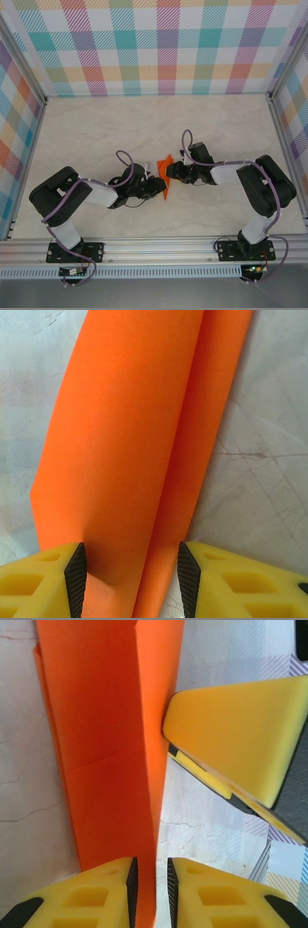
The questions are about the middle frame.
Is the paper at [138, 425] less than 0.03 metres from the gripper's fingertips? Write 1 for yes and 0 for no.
0
